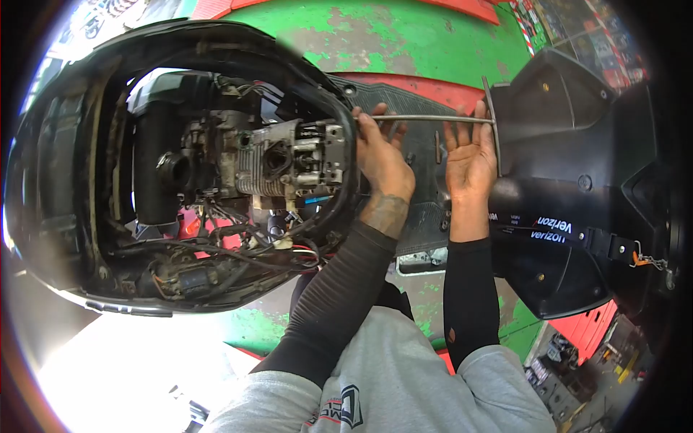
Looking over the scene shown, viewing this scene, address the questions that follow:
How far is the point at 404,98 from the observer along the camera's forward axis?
18.08 inches

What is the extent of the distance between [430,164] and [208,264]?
500 millimetres

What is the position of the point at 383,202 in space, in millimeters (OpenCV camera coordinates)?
(52, -22, 291)

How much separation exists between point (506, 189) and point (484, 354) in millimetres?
285

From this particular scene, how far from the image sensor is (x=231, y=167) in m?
0.371

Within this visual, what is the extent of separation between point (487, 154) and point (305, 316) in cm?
34.5

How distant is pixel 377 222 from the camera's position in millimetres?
292

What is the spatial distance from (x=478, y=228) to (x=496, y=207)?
5.70 inches

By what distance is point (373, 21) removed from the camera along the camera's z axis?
1023 millimetres

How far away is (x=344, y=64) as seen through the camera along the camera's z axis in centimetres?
109.7

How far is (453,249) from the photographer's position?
0.318m

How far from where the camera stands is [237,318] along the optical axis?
4.700 feet

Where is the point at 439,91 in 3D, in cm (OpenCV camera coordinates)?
(36.1, -48.6, 68.8)

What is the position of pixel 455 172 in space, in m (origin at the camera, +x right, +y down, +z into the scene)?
(0.171, -0.071, 0.304)

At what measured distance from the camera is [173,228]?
0.811 m

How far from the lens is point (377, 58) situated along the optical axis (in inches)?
42.66

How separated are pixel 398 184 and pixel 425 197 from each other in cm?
25.3

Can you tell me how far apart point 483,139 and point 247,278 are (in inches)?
16.13
